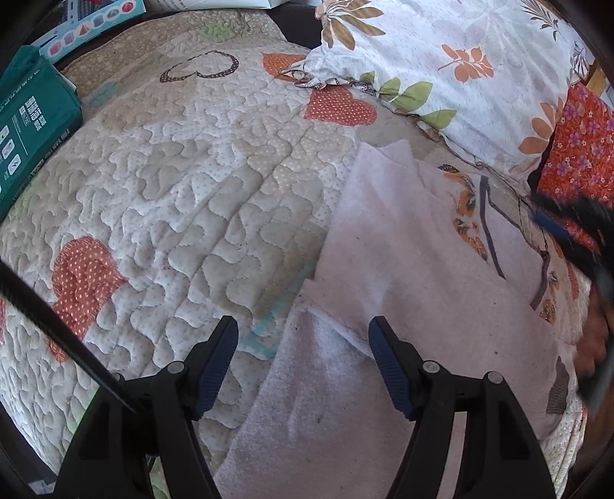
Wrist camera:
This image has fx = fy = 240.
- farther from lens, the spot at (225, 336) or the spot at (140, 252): The spot at (140, 252)
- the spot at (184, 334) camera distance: 11.9 centimetres
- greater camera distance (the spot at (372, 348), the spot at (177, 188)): The spot at (177, 188)
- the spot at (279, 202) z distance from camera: 17.0 centimetres
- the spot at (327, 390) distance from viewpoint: 12.5 centimetres
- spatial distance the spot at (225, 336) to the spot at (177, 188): 11.6 centimetres
